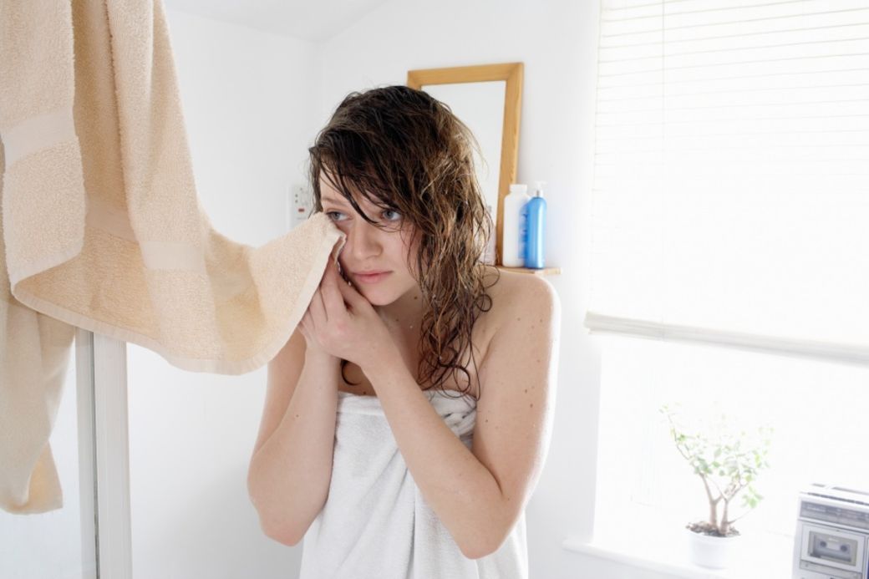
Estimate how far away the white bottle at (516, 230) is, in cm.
212.9
